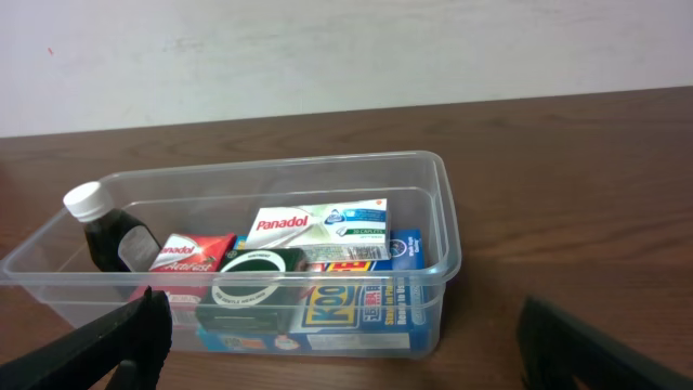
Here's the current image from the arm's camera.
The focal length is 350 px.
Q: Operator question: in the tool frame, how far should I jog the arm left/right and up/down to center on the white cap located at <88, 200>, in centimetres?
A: Left by 20.7 cm; down by 5.1 cm.
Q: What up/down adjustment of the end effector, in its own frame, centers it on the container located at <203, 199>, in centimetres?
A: Down by 7.7 cm.
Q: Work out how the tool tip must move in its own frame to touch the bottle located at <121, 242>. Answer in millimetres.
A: Left by 194 mm; down by 93 mm; forward by 185 mm.
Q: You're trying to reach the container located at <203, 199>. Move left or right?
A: Left.
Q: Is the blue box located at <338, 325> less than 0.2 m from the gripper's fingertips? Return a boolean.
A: True
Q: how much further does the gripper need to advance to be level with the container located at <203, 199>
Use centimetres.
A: Approximately 23.7 cm.
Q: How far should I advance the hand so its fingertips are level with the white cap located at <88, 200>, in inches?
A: Approximately 7.1 in.
